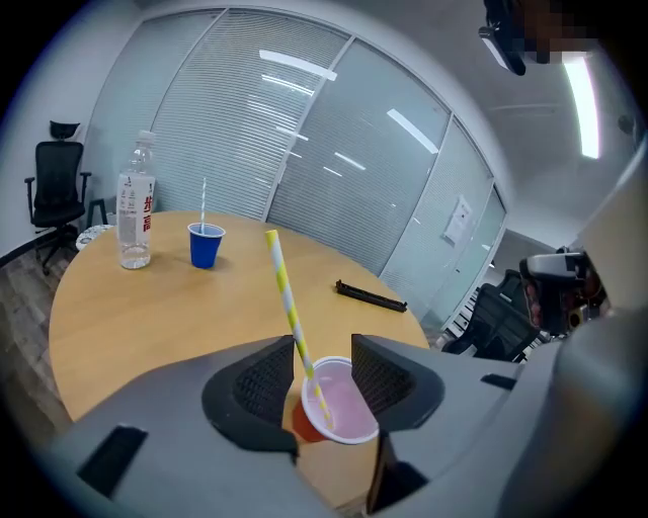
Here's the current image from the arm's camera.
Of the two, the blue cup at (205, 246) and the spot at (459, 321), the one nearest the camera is the blue cup at (205, 246).
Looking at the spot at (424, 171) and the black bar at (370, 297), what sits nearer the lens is the black bar at (370, 297).
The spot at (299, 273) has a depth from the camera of 435 millimetres.
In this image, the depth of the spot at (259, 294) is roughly 281 millimetres.
